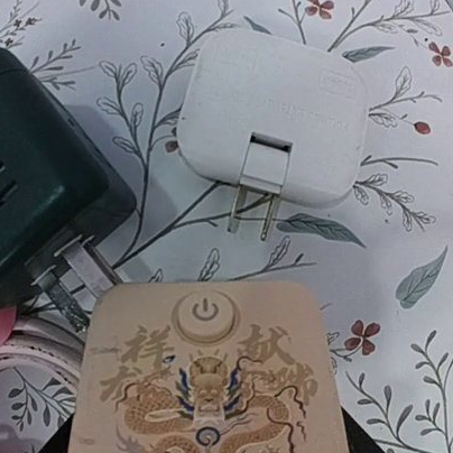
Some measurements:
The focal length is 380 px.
how far r the fingers from the dragon adapter at pixel <207, 398>
[mm] Digits only.
34
